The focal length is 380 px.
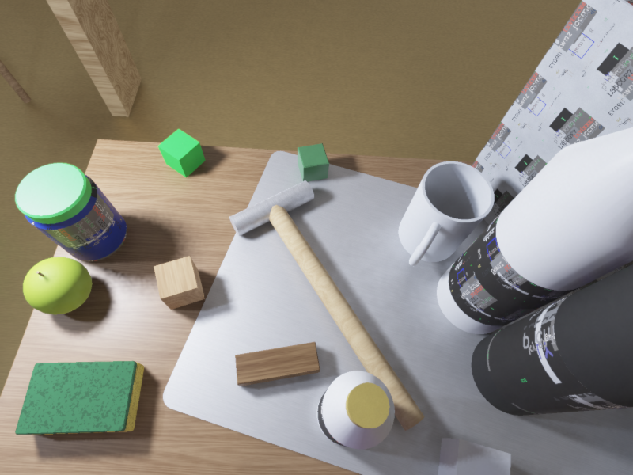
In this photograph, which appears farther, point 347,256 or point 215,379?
point 347,256

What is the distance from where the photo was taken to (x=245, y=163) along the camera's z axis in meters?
0.545

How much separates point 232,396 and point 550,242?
331mm

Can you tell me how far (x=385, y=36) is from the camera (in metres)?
1.759

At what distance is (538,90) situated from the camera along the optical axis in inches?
14.52

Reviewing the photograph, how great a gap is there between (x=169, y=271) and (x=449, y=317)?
1.063 ft

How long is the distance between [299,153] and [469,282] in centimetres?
26.9

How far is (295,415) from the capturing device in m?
0.400

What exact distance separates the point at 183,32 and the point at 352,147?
95.9 cm

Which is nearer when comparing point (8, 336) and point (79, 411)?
point (79, 411)

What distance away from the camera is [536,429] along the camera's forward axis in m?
0.405

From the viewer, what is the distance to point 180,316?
442 mm

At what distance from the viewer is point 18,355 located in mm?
413

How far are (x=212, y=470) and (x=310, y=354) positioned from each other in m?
0.145

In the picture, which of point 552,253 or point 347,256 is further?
point 347,256

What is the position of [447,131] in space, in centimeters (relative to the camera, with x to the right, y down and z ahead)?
(51.8, -41.8, 151.4)

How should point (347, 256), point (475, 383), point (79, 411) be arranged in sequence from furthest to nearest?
point (347, 256)
point (475, 383)
point (79, 411)

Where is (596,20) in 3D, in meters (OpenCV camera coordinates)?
(0.220, -0.171, 0.302)

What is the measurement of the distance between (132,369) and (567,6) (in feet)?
8.191

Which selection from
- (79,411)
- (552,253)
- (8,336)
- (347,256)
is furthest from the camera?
(8,336)

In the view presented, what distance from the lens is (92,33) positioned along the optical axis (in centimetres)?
119.3

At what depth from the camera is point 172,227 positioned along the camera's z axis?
493 millimetres

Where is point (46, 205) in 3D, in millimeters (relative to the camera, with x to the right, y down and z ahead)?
(-266, -32, 377)
